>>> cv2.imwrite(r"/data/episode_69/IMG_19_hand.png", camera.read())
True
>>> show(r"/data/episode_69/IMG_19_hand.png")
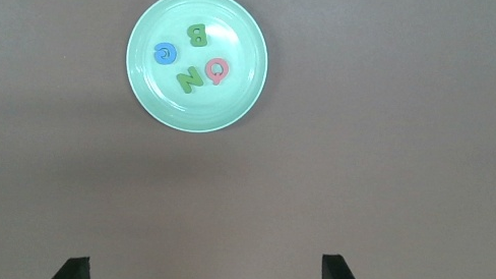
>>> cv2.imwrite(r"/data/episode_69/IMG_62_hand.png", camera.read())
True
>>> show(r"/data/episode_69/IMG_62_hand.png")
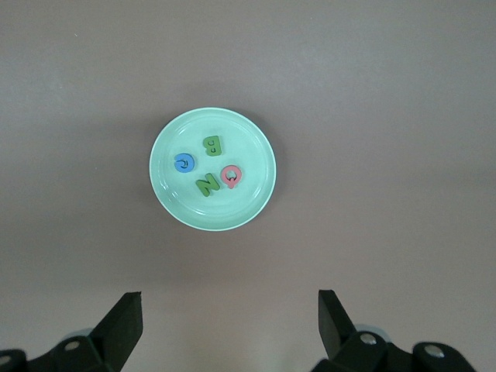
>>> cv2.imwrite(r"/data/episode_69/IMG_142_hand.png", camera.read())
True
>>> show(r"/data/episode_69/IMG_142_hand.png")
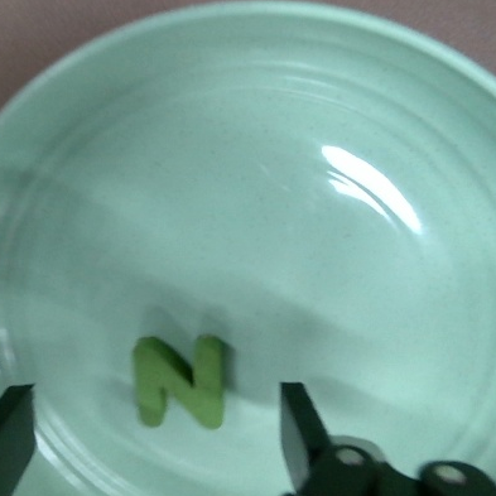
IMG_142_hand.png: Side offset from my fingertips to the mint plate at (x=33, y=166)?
0.036 m left, roughly.

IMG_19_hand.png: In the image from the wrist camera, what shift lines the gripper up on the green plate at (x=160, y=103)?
Adjust 0.091 m left and 0.035 m up.

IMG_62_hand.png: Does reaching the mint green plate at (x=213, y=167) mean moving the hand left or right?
Left, as far as I can tell.

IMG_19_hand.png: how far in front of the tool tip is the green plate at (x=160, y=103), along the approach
0.421 m or so.

